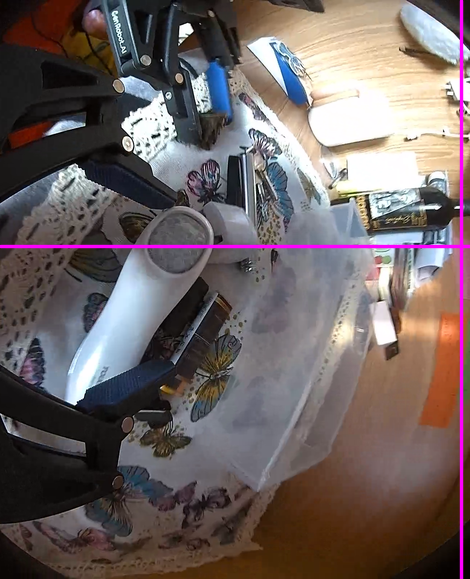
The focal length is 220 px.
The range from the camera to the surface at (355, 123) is 25.3cm.
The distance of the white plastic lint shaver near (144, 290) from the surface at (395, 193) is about 35.1cm.
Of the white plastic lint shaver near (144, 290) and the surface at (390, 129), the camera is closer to the white plastic lint shaver near (144, 290).
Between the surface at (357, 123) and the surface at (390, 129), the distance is 6.0cm.
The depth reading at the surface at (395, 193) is 24.5cm.
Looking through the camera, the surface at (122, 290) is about 9.9cm away.
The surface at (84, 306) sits 10.4cm from the camera.
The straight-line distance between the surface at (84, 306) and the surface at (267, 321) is 13.8cm.
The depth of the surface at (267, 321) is 18.4cm.
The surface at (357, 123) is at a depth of 25.2cm.
